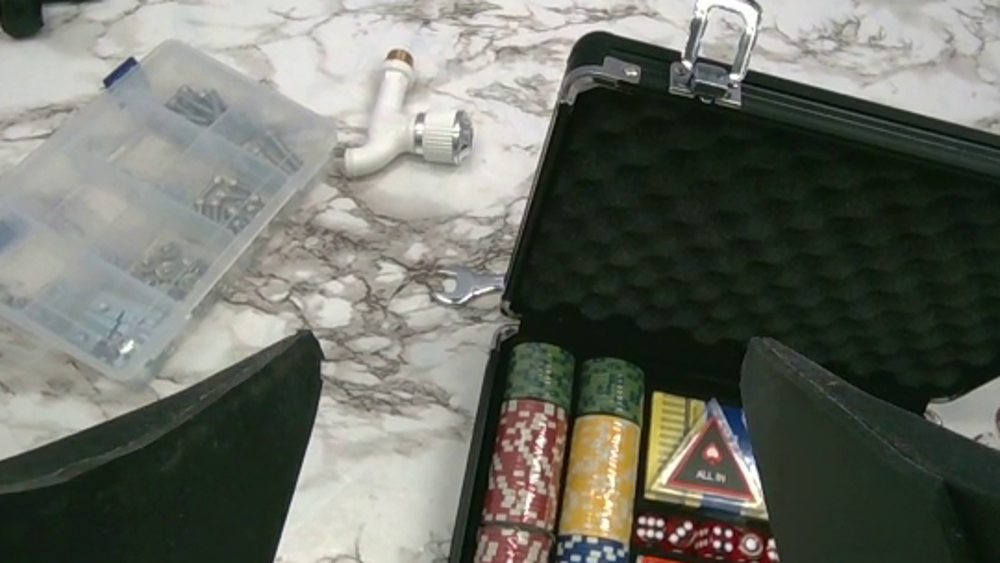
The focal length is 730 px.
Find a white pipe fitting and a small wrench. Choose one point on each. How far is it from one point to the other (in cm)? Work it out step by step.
White pipe fitting: at (437, 137), depth ≈ 50.0 cm
Small wrench: at (471, 284), depth ≈ 48.5 cm
Offset in the image plane ≈ 10.3 cm
Depth offset = 50.0 − 48.5 = 1.5 cm
Total distance = √(offset in the image plane² + depth offset²) = √(10.3² + 1.5²) = 10.4 cm
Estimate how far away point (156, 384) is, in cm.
41.8
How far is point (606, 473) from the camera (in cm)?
39.9
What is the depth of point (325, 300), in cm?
46.2
